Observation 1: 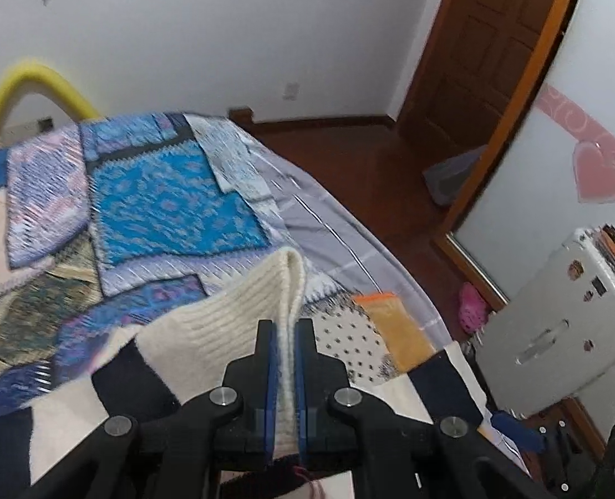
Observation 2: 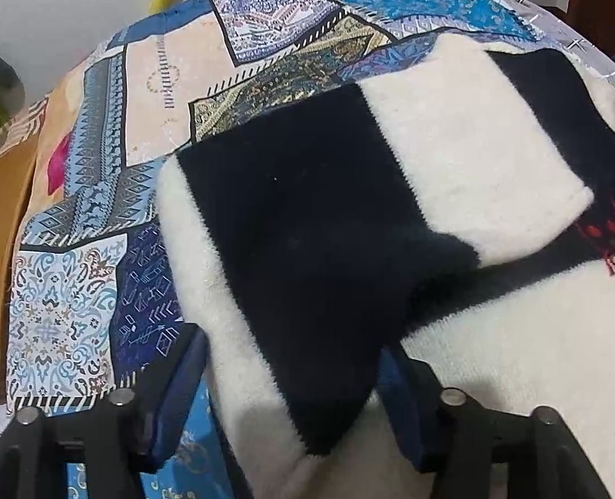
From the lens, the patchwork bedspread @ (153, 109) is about 0.40 metres away.
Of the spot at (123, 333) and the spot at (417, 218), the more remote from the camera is the spot at (123, 333).
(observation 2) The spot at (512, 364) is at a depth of 0.10 metres.
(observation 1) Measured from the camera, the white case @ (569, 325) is 0.70 metres away.
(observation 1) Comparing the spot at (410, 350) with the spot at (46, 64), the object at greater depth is the spot at (46, 64).
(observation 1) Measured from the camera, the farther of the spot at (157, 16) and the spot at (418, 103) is the spot at (418, 103).
